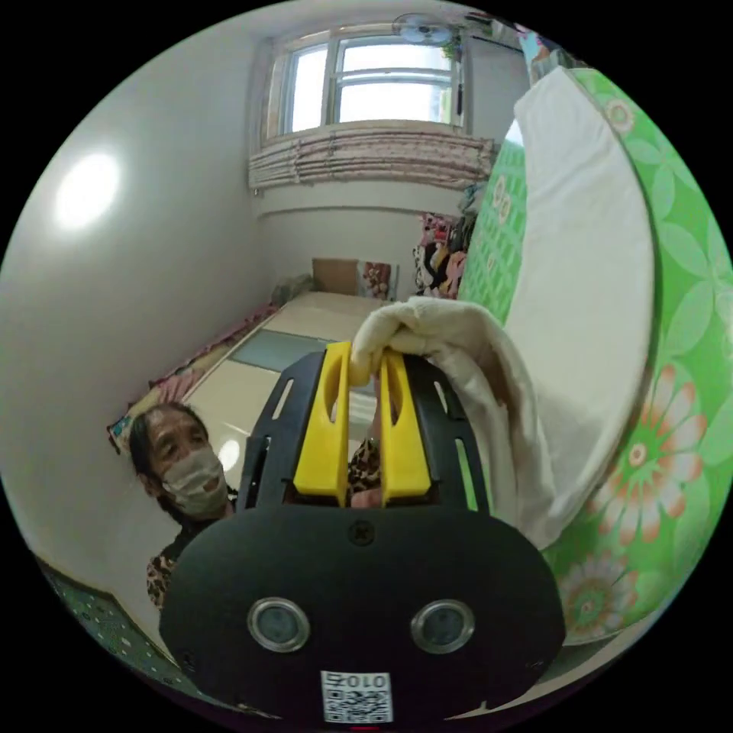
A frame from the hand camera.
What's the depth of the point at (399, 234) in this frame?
Approximately 2.04 m
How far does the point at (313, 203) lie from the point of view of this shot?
Approximately 1.92 m
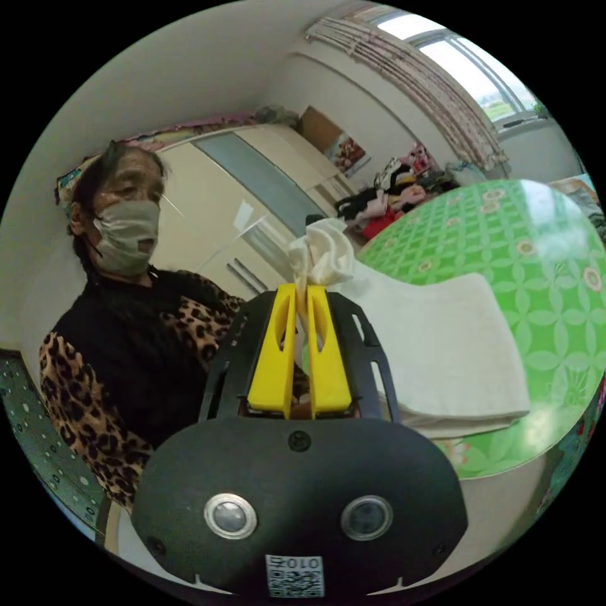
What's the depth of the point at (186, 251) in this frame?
Approximately 0.82 m
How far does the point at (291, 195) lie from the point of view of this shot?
Approximately 1.26 m
